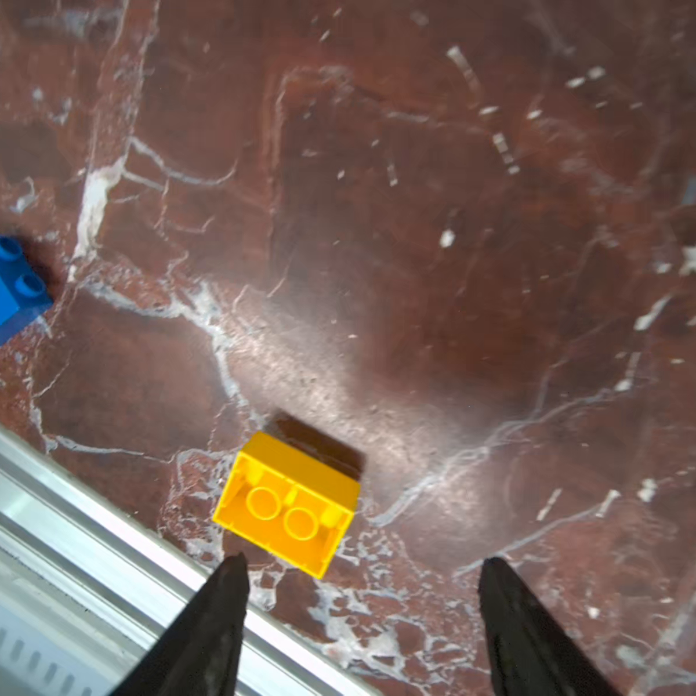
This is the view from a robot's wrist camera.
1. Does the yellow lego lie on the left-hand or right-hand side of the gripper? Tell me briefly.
My answer: left.
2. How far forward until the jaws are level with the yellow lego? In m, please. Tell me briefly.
Close to 0.048 m.
